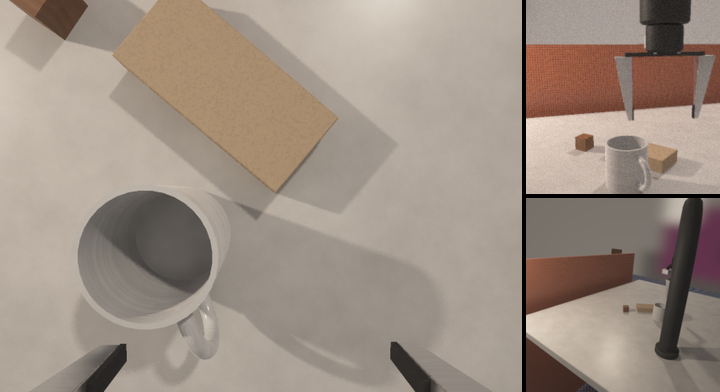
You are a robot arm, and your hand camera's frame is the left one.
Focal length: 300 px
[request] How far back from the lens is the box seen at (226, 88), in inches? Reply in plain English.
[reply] The box seen at (226, 88) has a depth from the camera of 8.0 inches.
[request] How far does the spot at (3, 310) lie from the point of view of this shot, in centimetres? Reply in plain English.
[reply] The range from the camera to the spot at (3, 310) is 23.0 centimetres.
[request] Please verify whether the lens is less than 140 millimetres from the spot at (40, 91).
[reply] Nope
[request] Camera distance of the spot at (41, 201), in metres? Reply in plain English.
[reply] The distance from the camera to the spot at (41, 201) is 0.229 metres.
